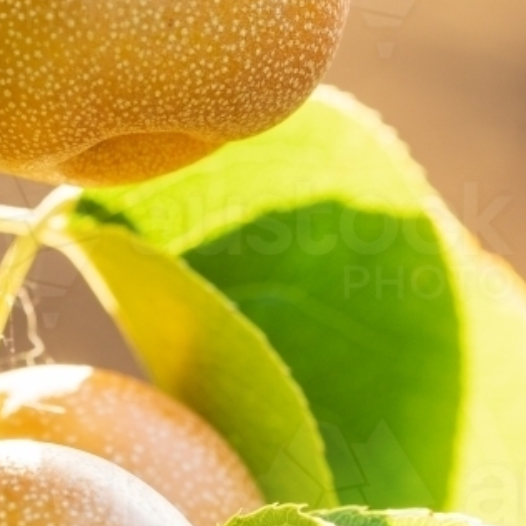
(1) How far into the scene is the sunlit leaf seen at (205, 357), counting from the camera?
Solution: 41.1 centimeters
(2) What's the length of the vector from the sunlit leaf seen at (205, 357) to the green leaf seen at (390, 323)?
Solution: 3.5 centimeters
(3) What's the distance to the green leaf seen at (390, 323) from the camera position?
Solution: 43.1 centimeters
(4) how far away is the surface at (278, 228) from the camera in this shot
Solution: 43.4 centimeters
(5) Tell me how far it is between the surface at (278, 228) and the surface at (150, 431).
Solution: 5.2 centimeters
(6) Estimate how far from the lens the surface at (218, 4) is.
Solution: 35.1 centimeters
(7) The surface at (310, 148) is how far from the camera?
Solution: 43.7 centimeters
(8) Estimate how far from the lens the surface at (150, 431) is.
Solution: 39.3 centimeters
